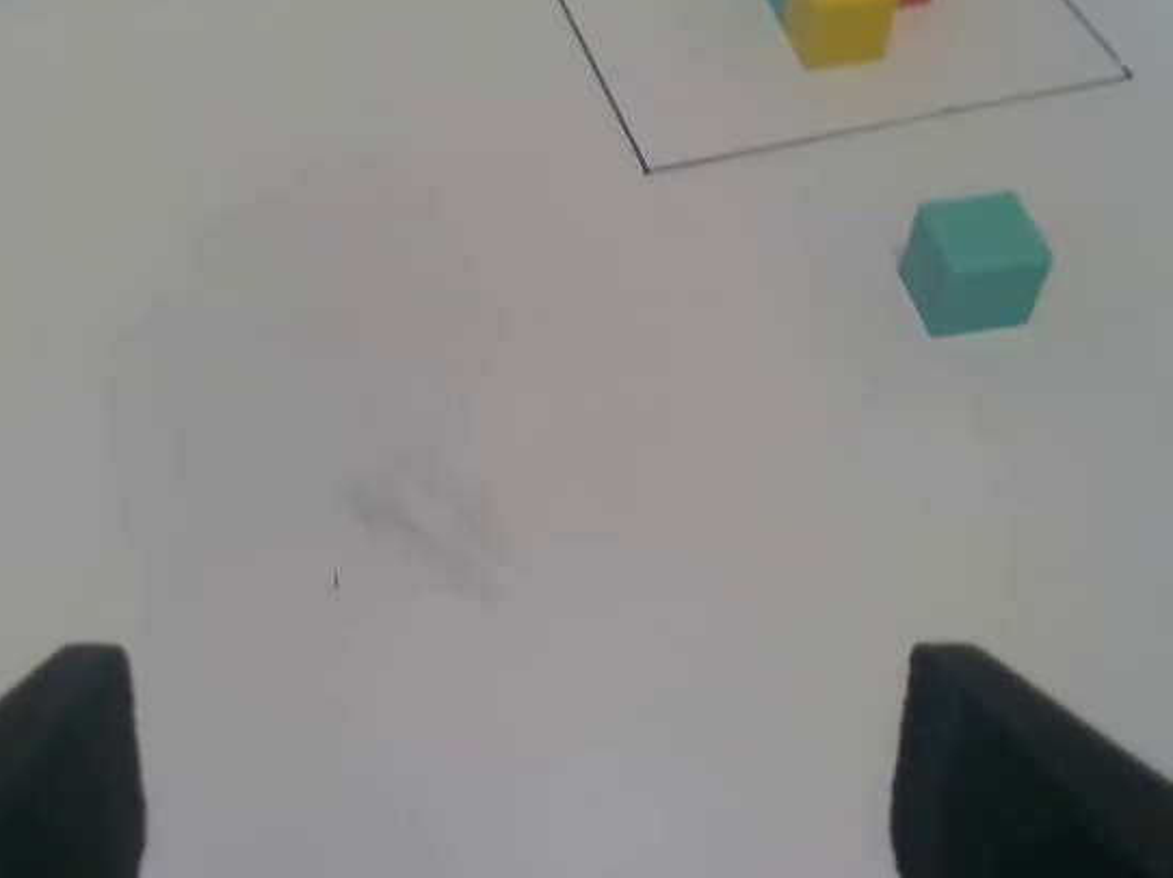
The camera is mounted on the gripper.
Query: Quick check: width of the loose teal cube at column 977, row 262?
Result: approx. 60 mm
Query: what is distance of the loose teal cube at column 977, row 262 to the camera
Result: approx. 518 mm
